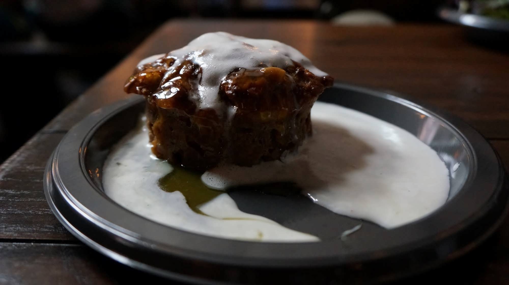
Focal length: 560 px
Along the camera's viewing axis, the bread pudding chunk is 21.7 centimetres out.
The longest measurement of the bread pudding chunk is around 8.3 centimetres.
